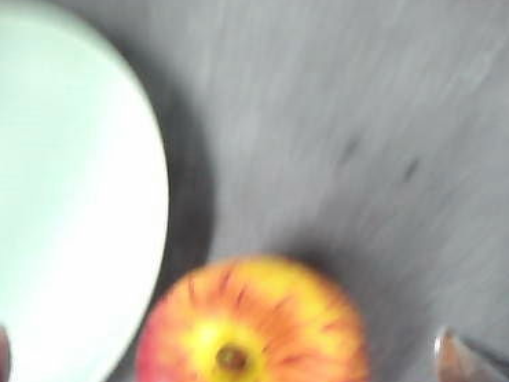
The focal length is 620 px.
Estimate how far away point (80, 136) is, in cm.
27.1
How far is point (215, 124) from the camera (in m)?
0.265
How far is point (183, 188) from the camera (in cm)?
26.2
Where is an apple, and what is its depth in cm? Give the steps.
Location: (252, 364)
Opposite edges: (136, 372), (367, 372)
Span in pixels = 367 - 136 = 231 px
True span ≈ 6.8 cm
Distance = focal length × true span / span in pixels = 620 × 6.8 / 231 = 18.3 cm
